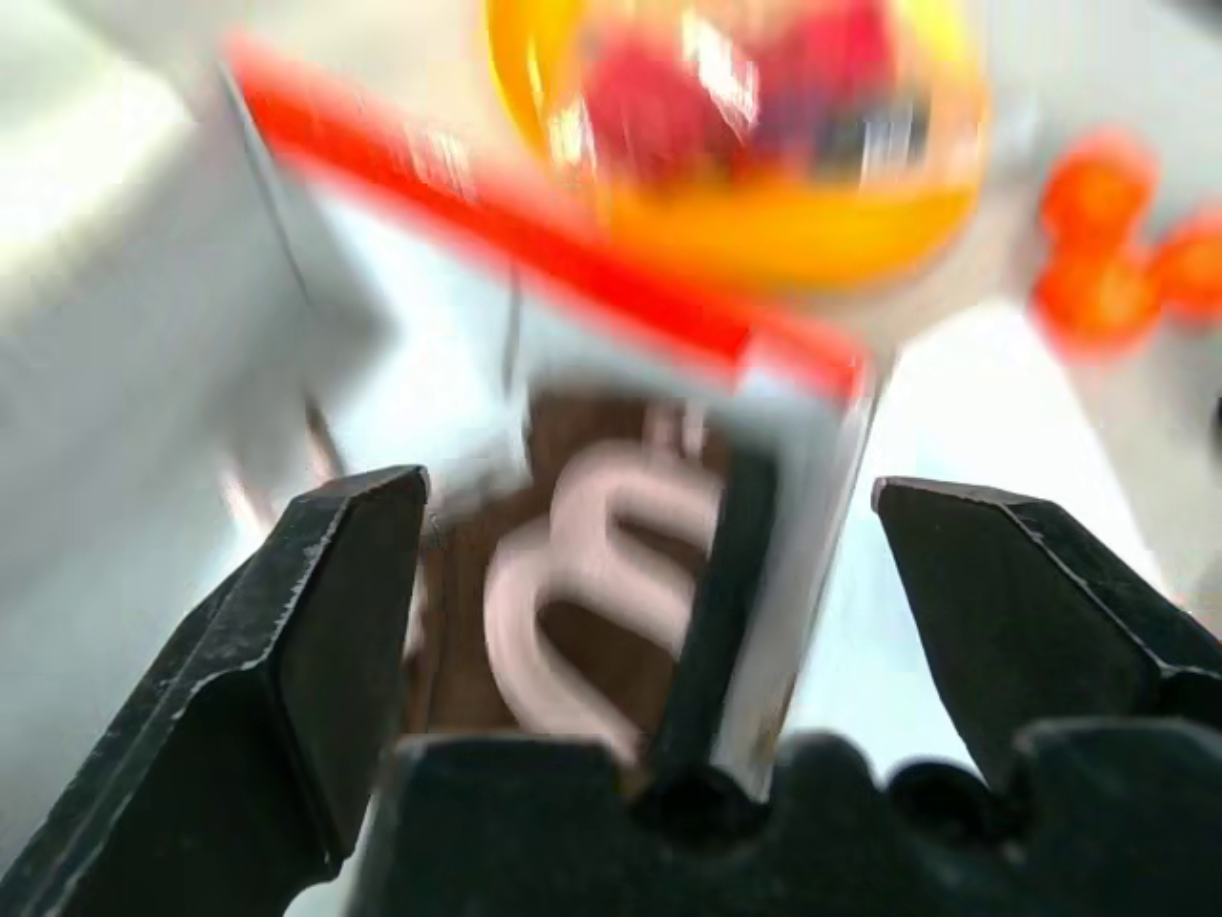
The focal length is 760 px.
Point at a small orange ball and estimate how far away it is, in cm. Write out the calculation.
Location: (1096, 297)
Opposite edges: (1096, 249), (1096, 352)
Size in the image = 352 - 249 = 103 px
Physical size ≈ 3.9 cm
Distance from the camera = focal length * physical size / size in the image = 760 * 3.9 / 103 = 28.8 cm
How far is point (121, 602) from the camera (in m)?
0.18
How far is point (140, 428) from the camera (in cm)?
19.4
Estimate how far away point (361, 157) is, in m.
0.17
